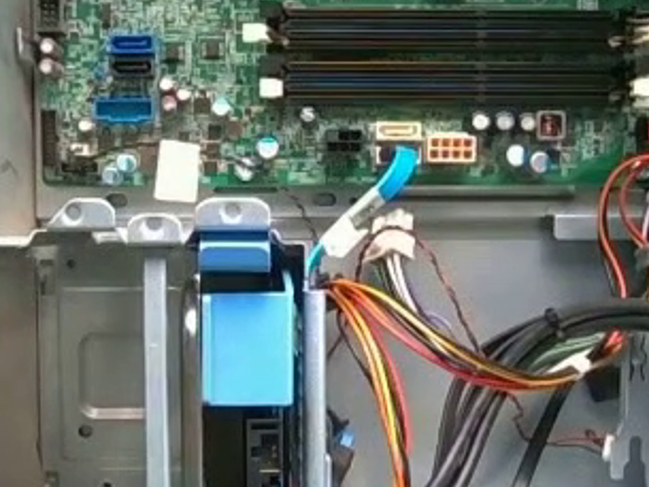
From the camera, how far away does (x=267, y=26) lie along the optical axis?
32.0cm

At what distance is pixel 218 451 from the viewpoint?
19.9 cm

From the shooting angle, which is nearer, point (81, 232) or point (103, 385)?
point (81, 232)

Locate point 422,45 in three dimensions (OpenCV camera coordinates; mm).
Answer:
(38, -77, 338)

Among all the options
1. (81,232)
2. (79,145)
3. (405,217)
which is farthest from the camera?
(405,217)

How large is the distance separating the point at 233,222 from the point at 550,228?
0.670 feet

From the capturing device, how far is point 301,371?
0.683 ft

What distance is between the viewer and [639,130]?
1.146ft

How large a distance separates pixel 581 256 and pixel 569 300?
0.019 m

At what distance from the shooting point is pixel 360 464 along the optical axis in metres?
0.356

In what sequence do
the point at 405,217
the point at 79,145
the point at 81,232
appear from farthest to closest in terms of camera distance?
the point at 405,217 → the point at 79,145 → the point at 81,232

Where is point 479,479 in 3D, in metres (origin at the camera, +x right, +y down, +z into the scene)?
(0.065, 0.100, 0.359)

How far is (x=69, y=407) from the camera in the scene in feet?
1.127

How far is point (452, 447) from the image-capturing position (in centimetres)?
29.8

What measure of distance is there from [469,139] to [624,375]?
0.344 feet

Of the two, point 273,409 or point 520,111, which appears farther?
point 520,111

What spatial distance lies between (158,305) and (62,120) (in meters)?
0.161

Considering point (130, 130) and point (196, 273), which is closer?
point (196, 273)

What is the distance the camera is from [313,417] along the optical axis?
206 mm

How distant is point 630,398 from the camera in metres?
0.308

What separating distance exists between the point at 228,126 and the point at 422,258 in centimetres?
9.7

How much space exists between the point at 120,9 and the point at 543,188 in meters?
0.184

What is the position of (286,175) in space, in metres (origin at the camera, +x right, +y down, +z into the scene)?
(-0.016, -0.027, 0.338)
